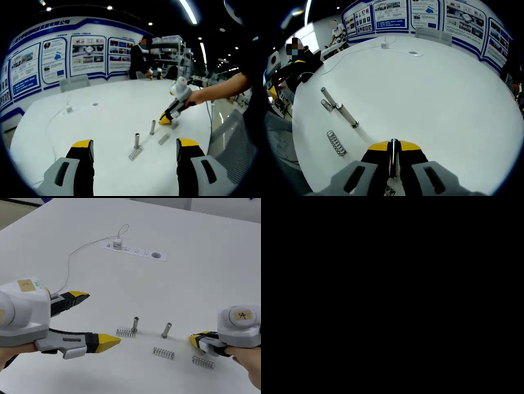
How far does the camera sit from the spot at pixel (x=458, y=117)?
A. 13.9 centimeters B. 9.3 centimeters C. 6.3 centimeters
A
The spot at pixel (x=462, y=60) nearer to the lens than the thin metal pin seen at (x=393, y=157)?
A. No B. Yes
A
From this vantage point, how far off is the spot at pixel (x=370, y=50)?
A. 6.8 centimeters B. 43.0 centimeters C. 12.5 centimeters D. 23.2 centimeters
B
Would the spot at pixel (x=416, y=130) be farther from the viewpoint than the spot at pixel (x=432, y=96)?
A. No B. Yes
A
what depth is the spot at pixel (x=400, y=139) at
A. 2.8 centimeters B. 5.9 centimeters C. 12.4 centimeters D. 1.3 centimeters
C
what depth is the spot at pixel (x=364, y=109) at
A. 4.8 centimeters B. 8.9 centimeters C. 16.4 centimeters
C
